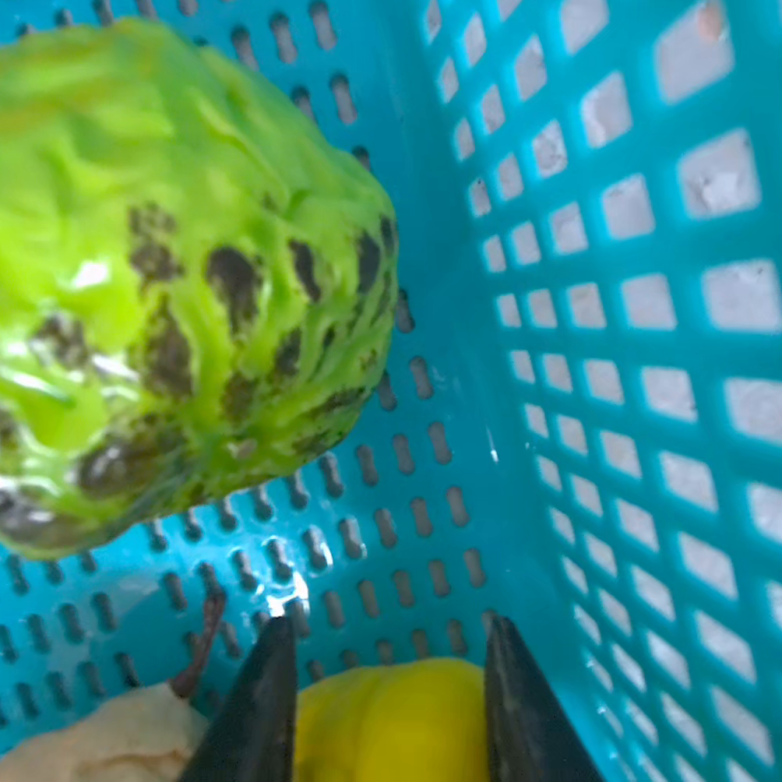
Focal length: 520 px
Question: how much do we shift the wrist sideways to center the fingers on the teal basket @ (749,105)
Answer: 3.0 cm right

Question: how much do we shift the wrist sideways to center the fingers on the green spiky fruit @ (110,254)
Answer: 2.7 cm left

